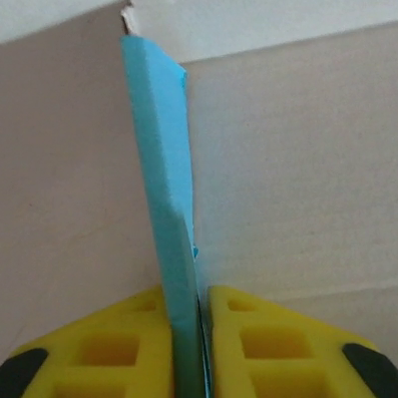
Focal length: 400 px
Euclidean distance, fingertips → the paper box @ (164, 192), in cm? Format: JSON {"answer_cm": 3.5}
